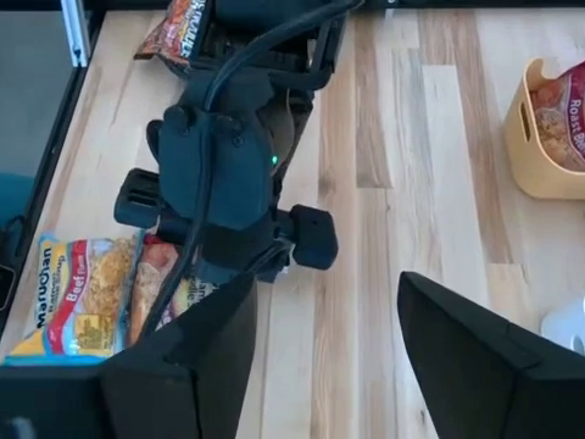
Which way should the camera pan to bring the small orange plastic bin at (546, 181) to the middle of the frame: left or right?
Right.
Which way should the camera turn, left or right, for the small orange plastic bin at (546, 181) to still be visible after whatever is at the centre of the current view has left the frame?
Right.
